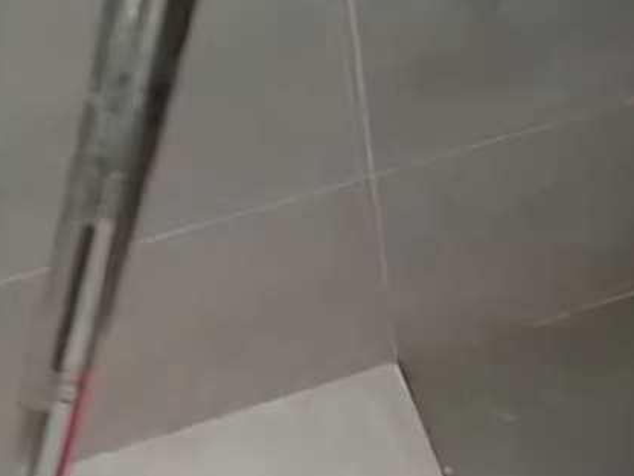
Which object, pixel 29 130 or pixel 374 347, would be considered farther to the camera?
pixel 374 347

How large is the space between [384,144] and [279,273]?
0.752 feet

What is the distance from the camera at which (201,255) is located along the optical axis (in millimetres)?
1173

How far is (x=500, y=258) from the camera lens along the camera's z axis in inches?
52.19

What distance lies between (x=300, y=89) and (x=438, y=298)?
0.430 metres

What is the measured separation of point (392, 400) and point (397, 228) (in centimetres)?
27.1

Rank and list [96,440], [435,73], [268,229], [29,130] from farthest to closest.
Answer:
1. [96,440]
2. [268,229]
3. [435,73]
4. [29,130]

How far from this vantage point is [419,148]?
3.713 feet

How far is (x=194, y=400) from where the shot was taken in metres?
1.331

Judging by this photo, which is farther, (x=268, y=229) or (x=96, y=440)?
(x=96, y=440)

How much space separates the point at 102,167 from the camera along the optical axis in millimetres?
265

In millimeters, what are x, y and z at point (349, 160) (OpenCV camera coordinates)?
(38, -87, 1125)

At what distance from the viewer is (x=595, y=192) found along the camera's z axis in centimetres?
128.1

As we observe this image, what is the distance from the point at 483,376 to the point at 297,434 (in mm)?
271

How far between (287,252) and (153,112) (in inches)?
38.11

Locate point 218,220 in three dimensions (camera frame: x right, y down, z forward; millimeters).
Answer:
(-111, -19, 1138)

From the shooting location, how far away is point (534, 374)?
1357 millimetres

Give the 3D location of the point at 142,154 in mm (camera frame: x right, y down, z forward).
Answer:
(-45, -21, 262)

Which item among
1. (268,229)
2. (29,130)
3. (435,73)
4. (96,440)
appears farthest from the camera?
(96,440)

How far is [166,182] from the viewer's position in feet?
3.564

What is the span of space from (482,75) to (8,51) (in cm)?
47.6

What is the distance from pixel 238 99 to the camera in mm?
1035

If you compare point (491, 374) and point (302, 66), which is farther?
point (491, 374)
